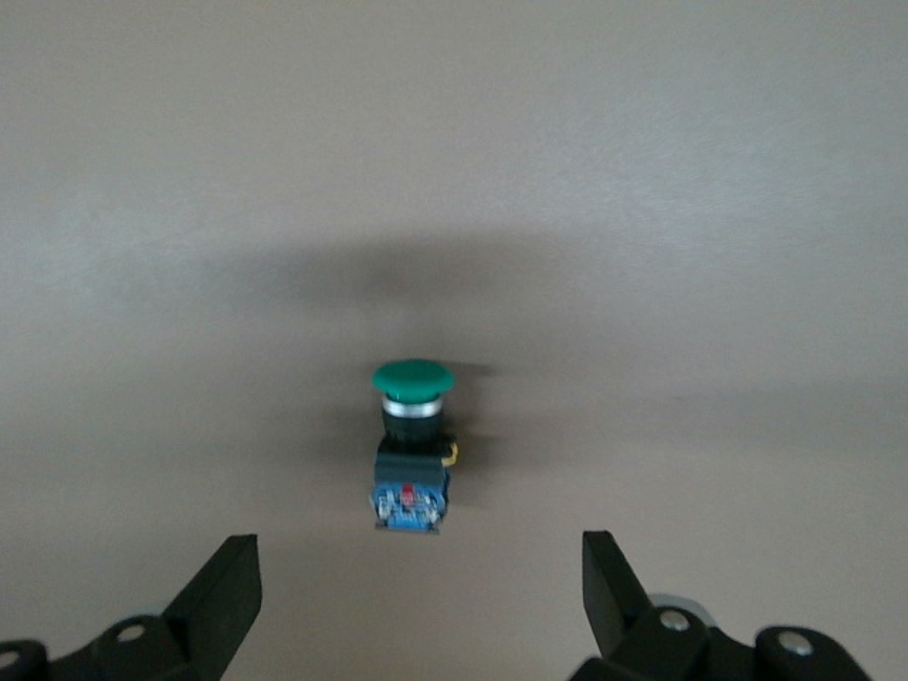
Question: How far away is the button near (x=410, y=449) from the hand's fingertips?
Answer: 0.11 m

